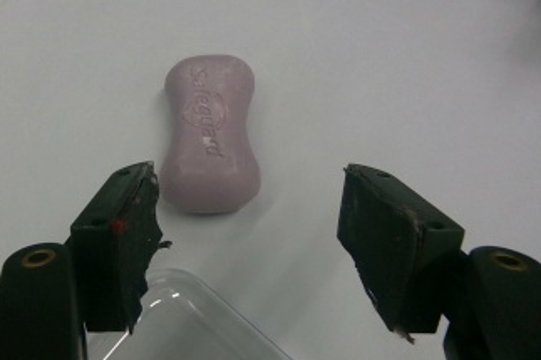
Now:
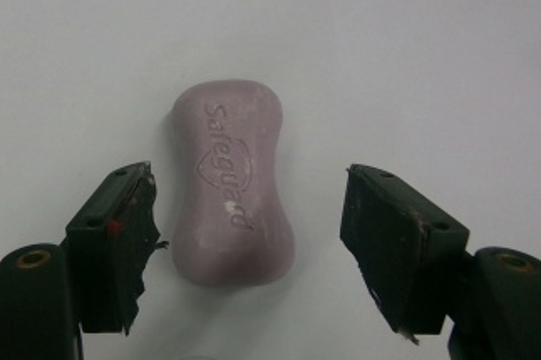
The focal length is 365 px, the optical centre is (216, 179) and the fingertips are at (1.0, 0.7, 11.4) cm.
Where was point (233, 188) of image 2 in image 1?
[209, 128]
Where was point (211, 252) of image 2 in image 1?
[190, 173]
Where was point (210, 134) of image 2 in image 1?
[193, 90]
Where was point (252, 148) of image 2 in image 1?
[226, 99]
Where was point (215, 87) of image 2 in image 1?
[199, 59]
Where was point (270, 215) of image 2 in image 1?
[239, 148]
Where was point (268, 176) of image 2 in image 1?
[240, 122]
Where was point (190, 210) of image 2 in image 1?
[174, 145]
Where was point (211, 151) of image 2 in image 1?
[194, 101]
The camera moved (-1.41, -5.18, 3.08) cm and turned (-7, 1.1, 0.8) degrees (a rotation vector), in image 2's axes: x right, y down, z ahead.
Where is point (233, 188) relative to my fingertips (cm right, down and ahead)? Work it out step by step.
In image 1: (209, 128)
Lens distortion: small
With the camera's turn undone = (209, 128) rotated by (7, -1.1, -0.8) degrees = (201, 82)
Parallax in y = 82 - 188 = -106 px
Pixels from centre = 82 - 179 = -97 px
Depth = (focal length * move down - pixels from centre * move ahead) / parallax = (365 * (-5.18) - (-97) * 3.08) / (-106) = (-1890.7 - (-298.76)) / (-106) = -1591.94 / (-106) = 15.0 cm
Right of the camera = (x - centre x) * depth / focal length = (233 - 216) * 15.0 / 365 = 0.7 cm
Down from the camera = (y - centre y) * depth / focal length = (188 - 179) * 15.0 / 365 = 0.4 cm
From the fingertips = (right, down, depth) - fingertips = (0.7, 0.4, 15.0) - (1.0, 0.7, 11.4) = (-0.3, -0.3, 3.6) cm
Between the fingers? no
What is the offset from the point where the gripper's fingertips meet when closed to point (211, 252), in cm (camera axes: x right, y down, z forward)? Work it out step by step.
In image 1: (190, 173)
Lens distortion: small
With the camera's turn undone = (190, 173) rotated by (7, -1.1, -0.8) degrees = (182, 128)
Parallax in y = 128 - 252 = -124 px
Pixels from centre = 128 - 179 = -51 px
Depth = (focal length * move down - pixels from centre * move ahead) / parallax = (365 * (-5.18) - (-51) * 3.08) / (-124) = (-1890.7 - (-157.08)) / (-124) = -1733.62 / (-124) = 14.0 cm
Right of the camera = (x - centre x) * depth / focal length = (211 - 216) * 14.0 / 365 = -0.2 cm
Down from the camera = (y - centre y) * depth / focal length = (252 - 179) * 14.0 / 365 = 2.8 cm
From the fingertips = (right, down, depth) - fingertips = (-0.2, 2.8, 14.0) - (1.0, 0.7, 11.4) = (-1.2, 2.1, 2.6) cm
Between the fingers? no
